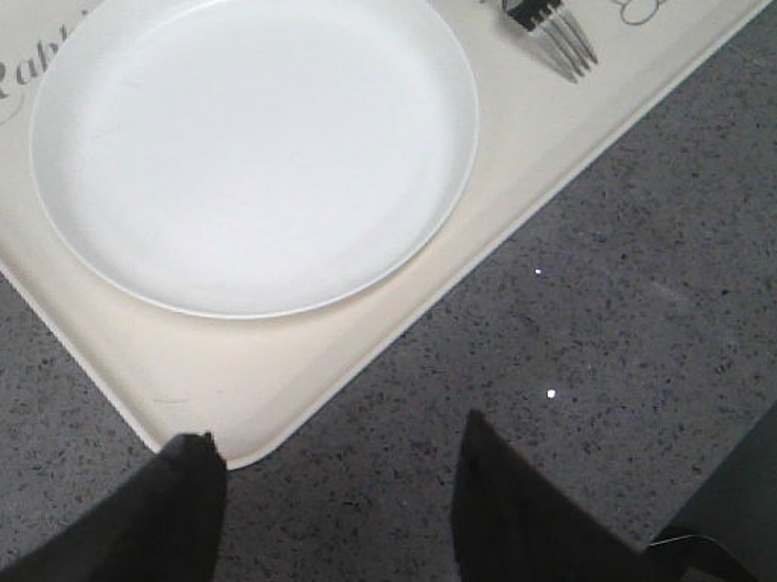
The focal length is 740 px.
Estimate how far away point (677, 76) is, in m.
0.323
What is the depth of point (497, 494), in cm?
10.0
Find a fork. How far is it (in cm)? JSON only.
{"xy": [556, 29], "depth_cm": 32.9}
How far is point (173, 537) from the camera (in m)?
0.099
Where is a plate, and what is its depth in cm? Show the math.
Position in the image: (249, 150)
Edge pixels: (31, 153), (474, 153)
Size in pixels = 474 - 31 = 443 px
Actual size ≈ 18.1 cm
Distance from the camera = focal length · actual size / size in pixels = 740 · 18.1 / 443 = 30.2 cm
